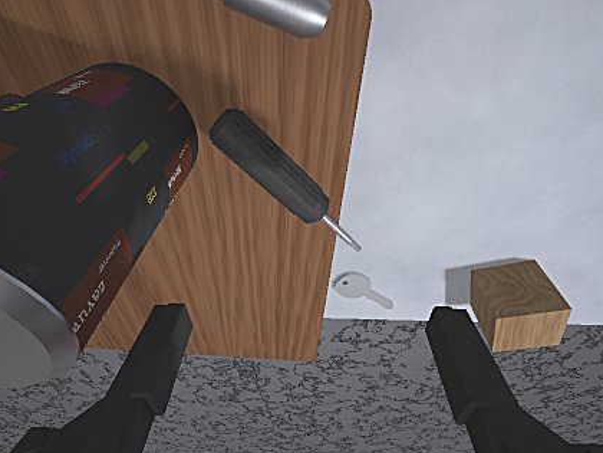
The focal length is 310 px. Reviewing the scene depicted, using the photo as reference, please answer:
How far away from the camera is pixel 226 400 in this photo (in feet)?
7.612

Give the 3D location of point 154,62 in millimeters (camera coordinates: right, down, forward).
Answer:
(-69, -76, 145)

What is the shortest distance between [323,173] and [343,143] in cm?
2.1

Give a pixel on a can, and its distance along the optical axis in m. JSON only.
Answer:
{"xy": [45, 220], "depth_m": 0.075}

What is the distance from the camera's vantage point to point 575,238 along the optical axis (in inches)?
8.12

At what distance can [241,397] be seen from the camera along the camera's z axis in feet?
7.471

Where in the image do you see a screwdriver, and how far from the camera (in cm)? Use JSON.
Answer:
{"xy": [273, 168], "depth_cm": 15.7}

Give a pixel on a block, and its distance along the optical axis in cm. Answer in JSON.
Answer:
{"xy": [517, 307], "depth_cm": 19.8}

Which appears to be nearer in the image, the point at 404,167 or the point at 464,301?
the point at 404,167

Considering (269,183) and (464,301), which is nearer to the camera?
(269,183)

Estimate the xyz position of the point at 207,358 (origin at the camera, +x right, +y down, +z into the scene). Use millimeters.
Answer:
(-587, 820, 1929)

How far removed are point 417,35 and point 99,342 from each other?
0.365 meters

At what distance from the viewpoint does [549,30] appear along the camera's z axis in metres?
0.135

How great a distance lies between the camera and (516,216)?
0.645ft

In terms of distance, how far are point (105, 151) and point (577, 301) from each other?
0.322 meters

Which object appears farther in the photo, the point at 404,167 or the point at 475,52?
the point at 404,167

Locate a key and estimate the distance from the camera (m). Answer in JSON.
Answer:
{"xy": [359, 288], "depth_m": 0.239}

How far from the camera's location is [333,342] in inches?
69.47

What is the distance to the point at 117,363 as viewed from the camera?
2.006m

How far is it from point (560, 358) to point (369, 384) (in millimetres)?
1085

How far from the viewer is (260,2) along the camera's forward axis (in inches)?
4.55
